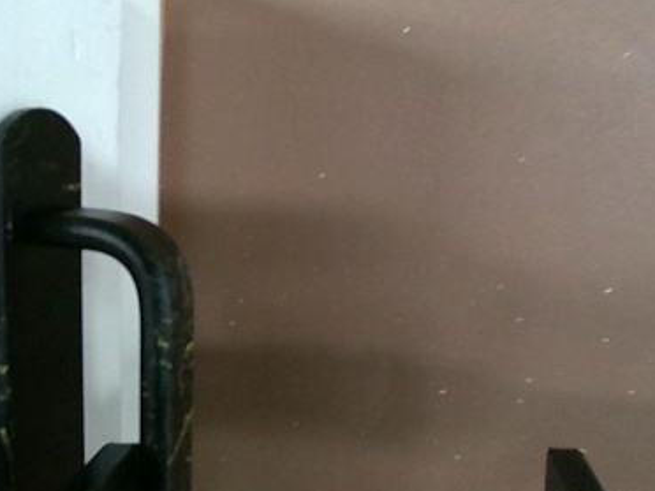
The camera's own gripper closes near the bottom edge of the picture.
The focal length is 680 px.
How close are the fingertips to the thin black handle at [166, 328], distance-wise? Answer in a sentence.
Measured from the fingertips, the thin black handle at [166, 328] is 6.1 centimeters away.
